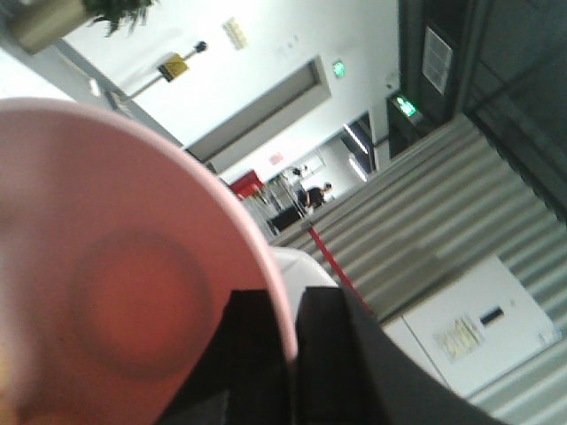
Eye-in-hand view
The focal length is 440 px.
**Question:** how about the point at (189, 250), is it farther than 40 centimetres from the camera
Write 1 for yes and 0 for no.
**Answer:** 0

**Question:** How far from the camera would you say the point at (34, 235) is? Roughly is fine.
**Answer:** Estimated at 15 centimetres.

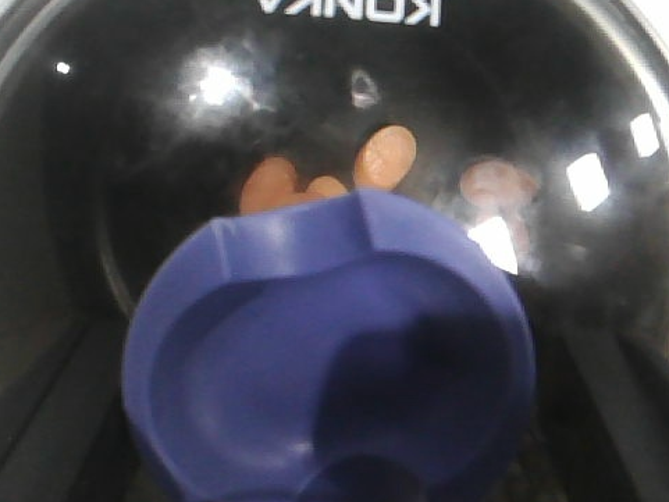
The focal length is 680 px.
**Question:** how about the point at (276, 405), is it farther than 17 centimetres from the camera
Write 1 for yes and 0 for no.
**Answer:** 0

**Question:** How far from the camera would you say the point at (643, 96) is? Roughly is fine.
**Answer:** Estimated at 15 centimetres.

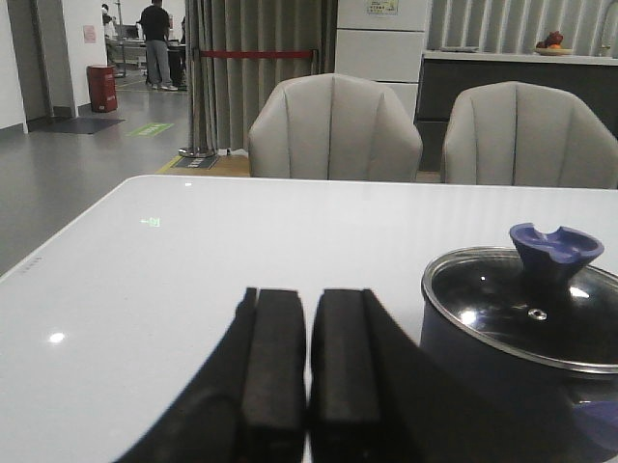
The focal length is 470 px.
**Question:** how about the point at (587, 347), is it farther than 20 centimetres from the camera
Write 1 for yes and 0 for no.
**Answer:** 1

**Question:** How far from the camera would you say the point at (223, 258) is? Roughly is fine.
**Answer:** Estimated at 60 centimetres.

